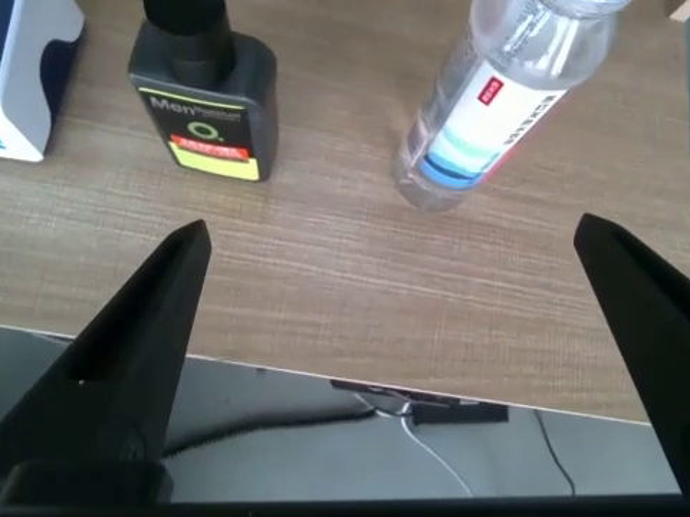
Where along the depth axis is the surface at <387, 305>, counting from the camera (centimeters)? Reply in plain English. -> The surface at <387, 305> appears at a camera distance of 31.5 centimeters.
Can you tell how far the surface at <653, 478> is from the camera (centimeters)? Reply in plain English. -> The surface at <653, 478> has a depth from the camera of 108.2 centimeters.
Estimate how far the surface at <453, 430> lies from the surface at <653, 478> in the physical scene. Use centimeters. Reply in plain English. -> The actual distance between the surface at <653, 478> and the surface at <453, 430> is close to 48.2 centimeters.
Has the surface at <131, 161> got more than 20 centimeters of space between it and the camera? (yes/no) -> yes
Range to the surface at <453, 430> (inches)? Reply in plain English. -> The camera is separated from the surface at <453, 430> by 44.0 inches.
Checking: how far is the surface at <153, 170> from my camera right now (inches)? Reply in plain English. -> Relative to the camera, the surface at <153, 170> sits at a depth of 12.3 inches.
